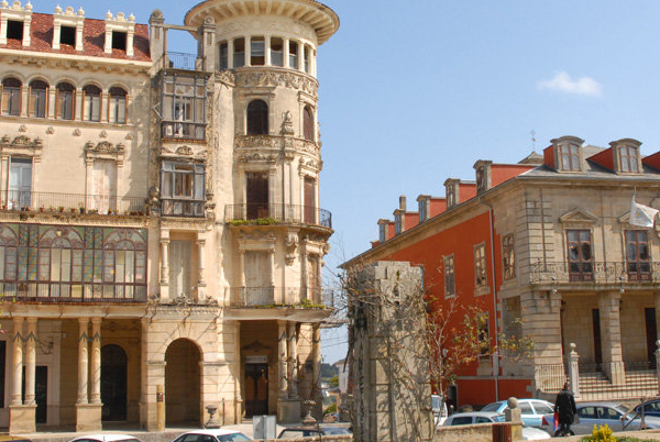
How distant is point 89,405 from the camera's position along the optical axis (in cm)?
3725

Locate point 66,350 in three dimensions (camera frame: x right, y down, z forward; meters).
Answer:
(-12.28, 6.03, 39.80)

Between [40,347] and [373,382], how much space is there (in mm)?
27468

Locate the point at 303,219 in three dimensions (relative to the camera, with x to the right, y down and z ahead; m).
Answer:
(-1.35, -0.08, 42.73)

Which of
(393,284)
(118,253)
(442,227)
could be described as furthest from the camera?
(442,227)

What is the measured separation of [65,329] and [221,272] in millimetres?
7611

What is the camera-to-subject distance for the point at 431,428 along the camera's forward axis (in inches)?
603

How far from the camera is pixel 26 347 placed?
37099 mm

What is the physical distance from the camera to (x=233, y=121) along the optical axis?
42.8 meters

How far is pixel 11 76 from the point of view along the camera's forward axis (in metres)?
39.1

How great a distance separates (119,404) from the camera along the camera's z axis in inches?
1620

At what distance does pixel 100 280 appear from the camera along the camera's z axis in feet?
124

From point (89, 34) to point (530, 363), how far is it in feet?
87.5

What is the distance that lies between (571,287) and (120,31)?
990 inches

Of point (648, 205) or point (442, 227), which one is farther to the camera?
point (442, 227)

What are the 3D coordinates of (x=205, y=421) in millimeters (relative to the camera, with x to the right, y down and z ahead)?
(-5593, 9003, 38110)

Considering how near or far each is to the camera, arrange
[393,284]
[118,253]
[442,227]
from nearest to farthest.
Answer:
[393,284] < [118,253] < [442,227]

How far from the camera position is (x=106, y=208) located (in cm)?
3955

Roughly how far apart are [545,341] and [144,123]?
71.1 feet

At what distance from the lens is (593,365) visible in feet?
140

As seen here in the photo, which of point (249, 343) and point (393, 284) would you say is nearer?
point (393, 284)

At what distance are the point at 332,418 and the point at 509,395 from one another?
8.86m
